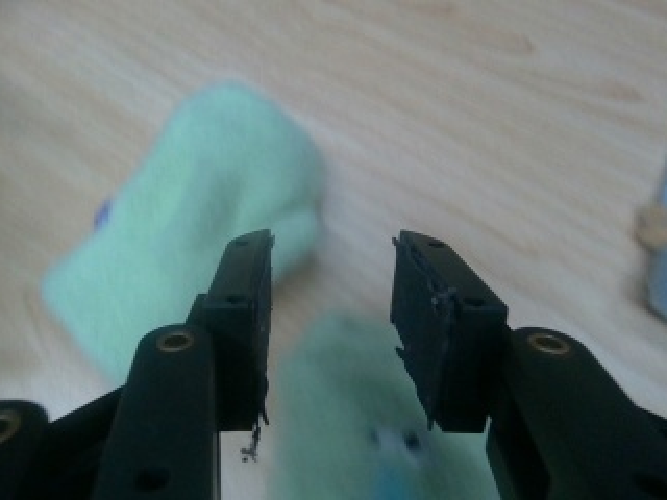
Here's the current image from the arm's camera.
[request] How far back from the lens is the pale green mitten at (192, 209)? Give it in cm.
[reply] about 15.7 cm
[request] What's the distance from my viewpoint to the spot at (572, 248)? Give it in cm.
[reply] about 18.2 cm
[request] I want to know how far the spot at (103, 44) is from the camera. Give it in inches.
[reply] about 8.3 in
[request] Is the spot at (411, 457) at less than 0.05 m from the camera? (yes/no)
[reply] no
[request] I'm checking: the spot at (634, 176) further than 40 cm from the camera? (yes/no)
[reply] no
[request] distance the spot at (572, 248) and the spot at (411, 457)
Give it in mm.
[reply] about 113 mm
